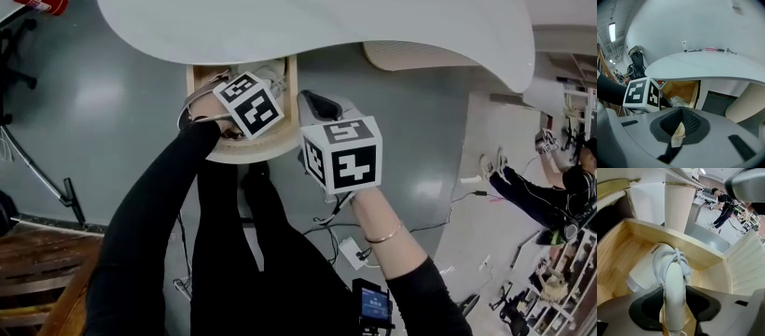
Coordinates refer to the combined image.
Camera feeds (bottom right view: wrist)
Input: Ranking the spot at pixel (651, 276) and the spot at pixel (649, 290) by distance from the camera, which comes out farther?
Output: The spot at pixel (651, 276)
Input: I want to know how far the spot at pixel (727, 268) is from the camera. A rough figure will do.
Output: 10 cm
Input: How far is the hair dryer seen at (674, 279) from me, looking through this camera? A rough figure will do.
Output: 9 cm
Input: Does the spot at pixel (640, 268) fall at a range of less than 6 cm from the camera? (yes/no)
Output: No
Input: What is the Euclidean distance between the spot at pixel (649, 267) and the hair dryer seen at (674, 279)? A rough figure will do.
Output: 5 cm
Input: If I'm looking through this camera, how far away is the spot at pixel (649, 267)? A rough figure will do.
Output: 9 cm
